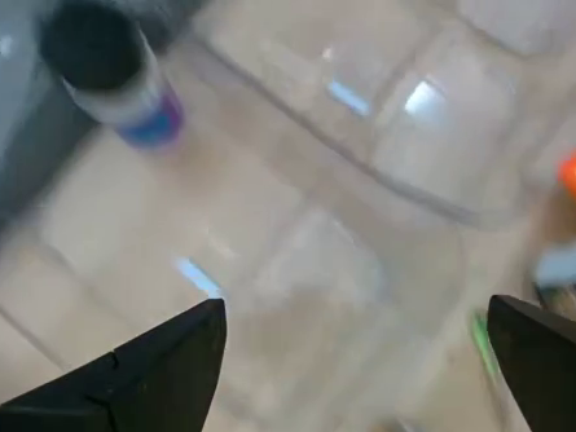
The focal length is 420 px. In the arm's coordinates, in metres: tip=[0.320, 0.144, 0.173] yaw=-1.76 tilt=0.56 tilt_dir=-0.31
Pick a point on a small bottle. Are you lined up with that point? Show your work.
Small bottle: pixel (111, 70)
Going straight down, the gripper lands at: (311, 319)
Gap right in the picture ≈ -0.100 m
Gap up in the picture ≈ 0.111 m
Picture right, in the arm's axes = (cos(yaw), sin(yaw)) = (cos(-1.76), sin(-1.76)) = (-0.188, -0.982)
Picture up, in the arm's axes = (-sin(yaw), cos(yaw)) = (0.982, -0.188)
Move = gap right × picture right + gap up × picture up = -0.100 × (-0.188, -0.982) + 0.111 × (0.982, -0.188) = (0.128, 0.077) m
Target = tip + move = (0.320, 0.144) + (0.128, 0.077) = (0.448, 0.221) m
Distance to move = √(0.128² + 0.077²) = 0.149 m
Lined up (within 0.02 m)? 0.149 ≥ 0.02, so no
